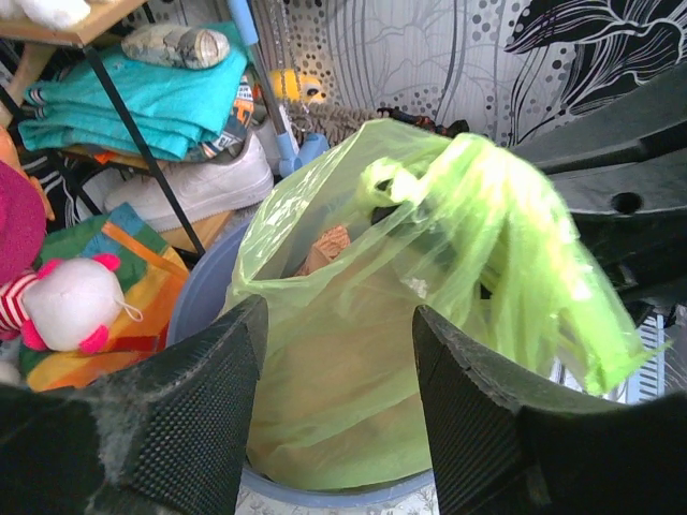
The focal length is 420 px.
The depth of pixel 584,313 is 13.0 cm.
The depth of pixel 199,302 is 33.1 cm.
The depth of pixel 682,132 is 14.3 cm.
